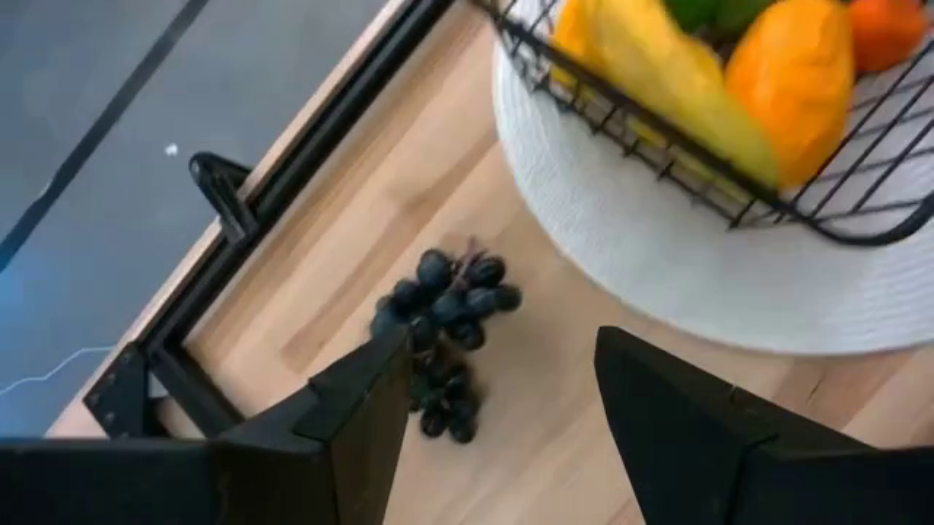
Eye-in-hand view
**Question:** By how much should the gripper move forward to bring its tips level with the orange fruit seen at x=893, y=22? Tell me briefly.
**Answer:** 17.2 centimeters along the approach axis.

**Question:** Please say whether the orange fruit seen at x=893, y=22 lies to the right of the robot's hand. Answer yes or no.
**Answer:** yes

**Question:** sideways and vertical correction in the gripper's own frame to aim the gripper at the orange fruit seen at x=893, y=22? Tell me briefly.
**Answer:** It's 20.6 centimeters right and 9.1 centimeters up.

